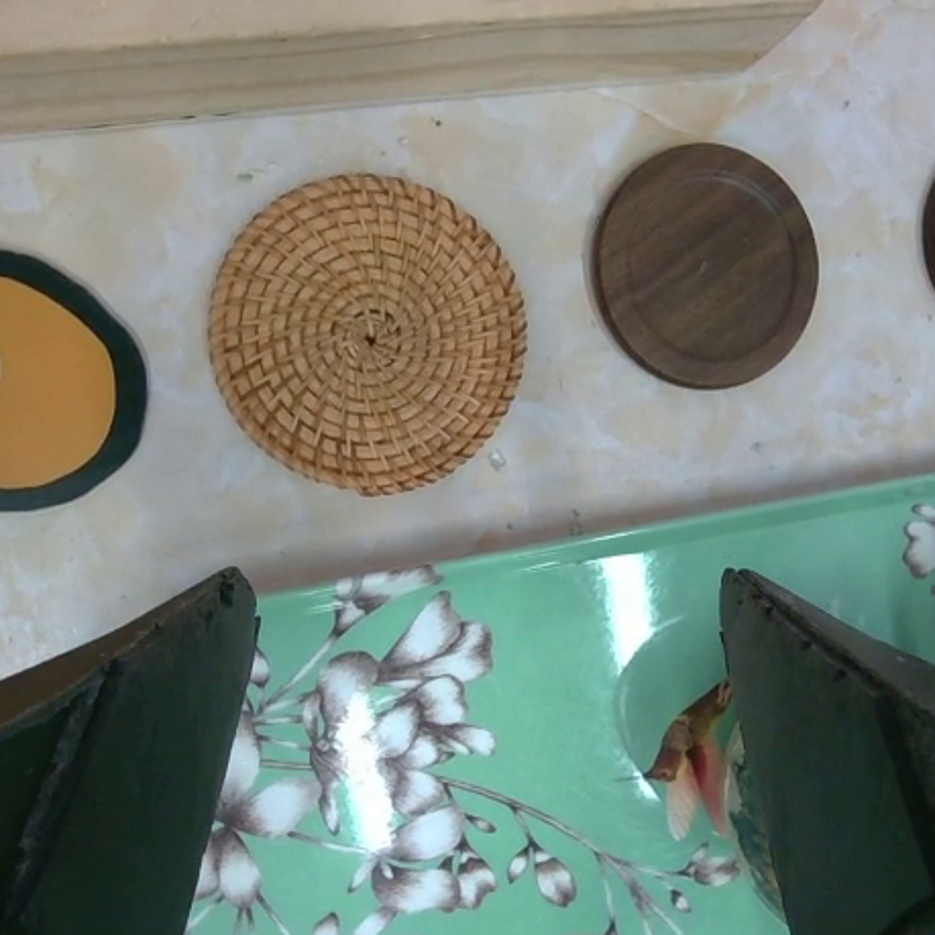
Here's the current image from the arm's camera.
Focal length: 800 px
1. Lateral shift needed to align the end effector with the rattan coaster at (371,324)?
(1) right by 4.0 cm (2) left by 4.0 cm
(2) left by 4.0 cm
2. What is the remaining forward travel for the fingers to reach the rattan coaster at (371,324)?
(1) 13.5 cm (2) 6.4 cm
(1) 13.5 cm
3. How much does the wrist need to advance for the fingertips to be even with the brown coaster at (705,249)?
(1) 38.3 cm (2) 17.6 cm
(2) 17.6 cm
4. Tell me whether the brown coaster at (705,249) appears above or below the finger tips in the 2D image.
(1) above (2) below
(1) above
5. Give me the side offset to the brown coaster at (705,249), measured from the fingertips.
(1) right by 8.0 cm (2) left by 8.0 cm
(1) right by 8.0 cm
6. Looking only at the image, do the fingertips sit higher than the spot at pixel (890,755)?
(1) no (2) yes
(2) yes
